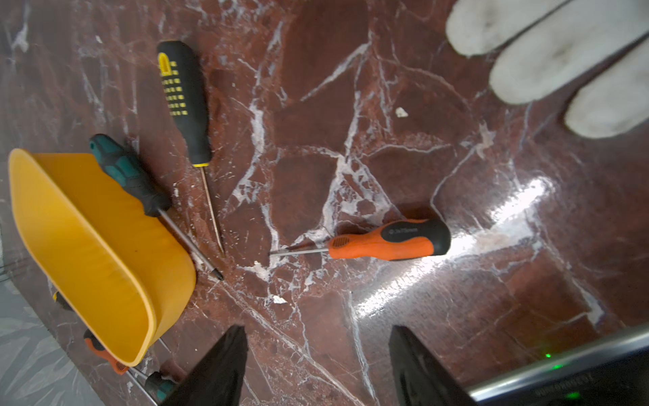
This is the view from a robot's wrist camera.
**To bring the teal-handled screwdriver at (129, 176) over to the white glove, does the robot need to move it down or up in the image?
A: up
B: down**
A

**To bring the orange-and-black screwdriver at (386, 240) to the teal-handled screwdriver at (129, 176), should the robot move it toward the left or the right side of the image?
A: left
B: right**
A

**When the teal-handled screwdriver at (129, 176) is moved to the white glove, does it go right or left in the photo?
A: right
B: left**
A

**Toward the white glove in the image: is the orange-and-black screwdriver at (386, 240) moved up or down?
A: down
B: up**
B

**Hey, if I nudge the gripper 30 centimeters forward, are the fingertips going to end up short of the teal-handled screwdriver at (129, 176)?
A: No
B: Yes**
A

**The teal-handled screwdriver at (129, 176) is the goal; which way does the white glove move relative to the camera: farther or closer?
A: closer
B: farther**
B

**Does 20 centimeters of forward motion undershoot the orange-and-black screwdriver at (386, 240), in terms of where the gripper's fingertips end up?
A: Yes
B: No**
B

